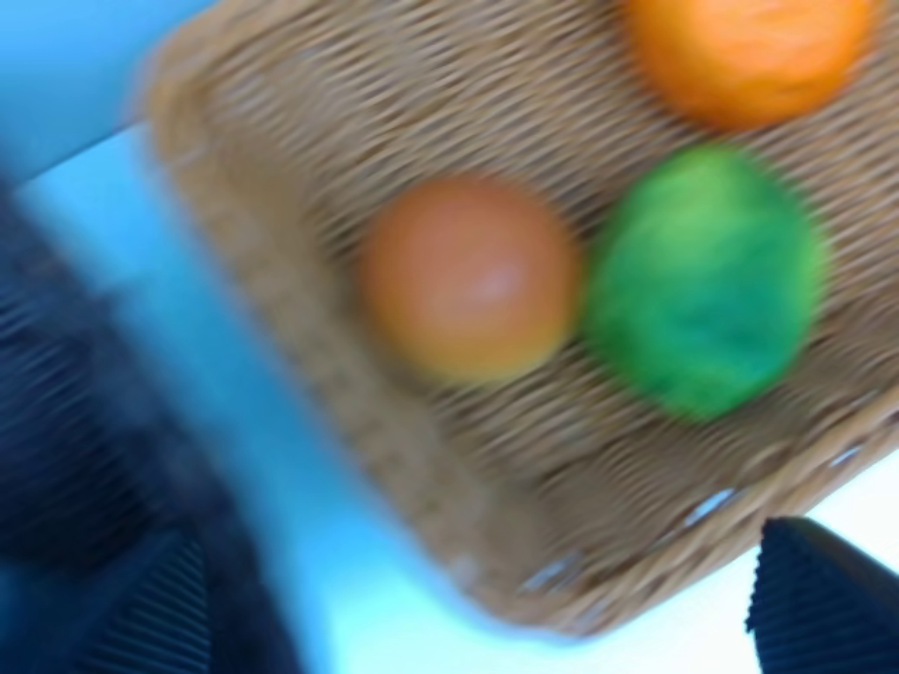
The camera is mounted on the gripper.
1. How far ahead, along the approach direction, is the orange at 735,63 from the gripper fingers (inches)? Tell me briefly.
About 7 inches.
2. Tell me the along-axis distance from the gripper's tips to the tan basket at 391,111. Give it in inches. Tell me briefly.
8 inches forward.
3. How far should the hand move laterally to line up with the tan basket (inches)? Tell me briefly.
1 inch left or so.
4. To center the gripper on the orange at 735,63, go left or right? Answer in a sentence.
That's right.
